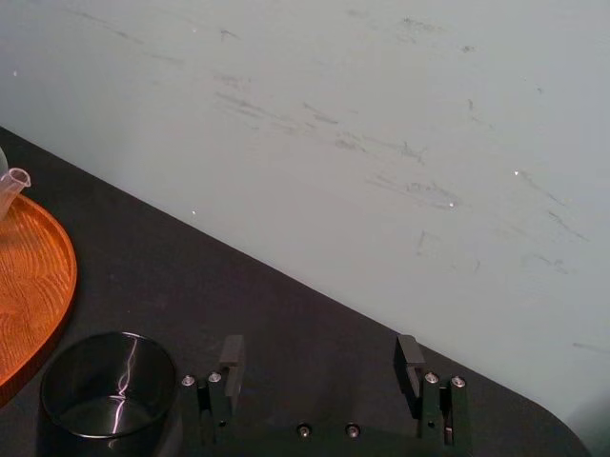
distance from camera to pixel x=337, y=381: 34.1 centimeters
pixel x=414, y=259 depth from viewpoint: 41.5 centimeters
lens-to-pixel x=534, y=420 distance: 40.2 centimeters
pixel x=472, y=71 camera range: 33.0 centimeters
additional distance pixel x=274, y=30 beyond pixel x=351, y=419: 6.4 centimeters
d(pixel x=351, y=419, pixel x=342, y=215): 20.9 centimeters
